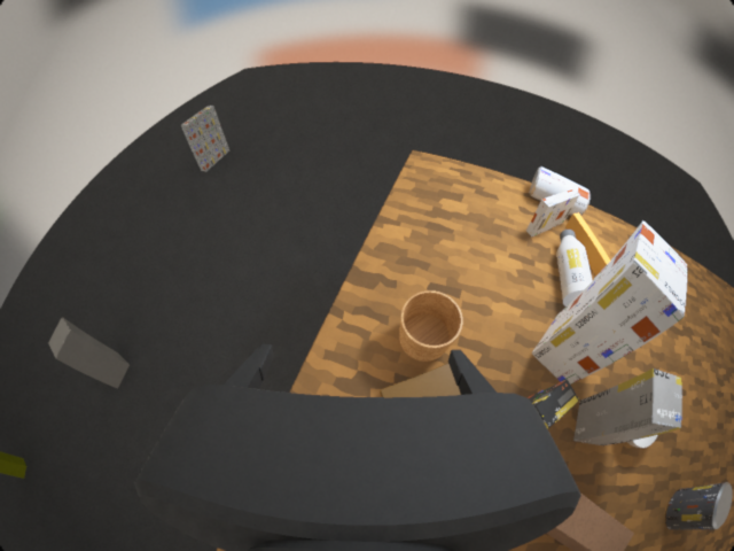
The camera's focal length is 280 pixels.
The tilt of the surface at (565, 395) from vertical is 90°.
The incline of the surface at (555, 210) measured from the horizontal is 89°.
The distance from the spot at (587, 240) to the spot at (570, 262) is 106 millimeters.
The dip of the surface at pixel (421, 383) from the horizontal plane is 0°.
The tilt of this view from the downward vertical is 34°.
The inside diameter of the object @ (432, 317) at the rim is 66 millimeters.
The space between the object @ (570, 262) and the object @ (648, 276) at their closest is 20 millimeters.
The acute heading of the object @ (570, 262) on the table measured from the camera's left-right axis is 74°.
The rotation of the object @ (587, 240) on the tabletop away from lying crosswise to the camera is 81°.
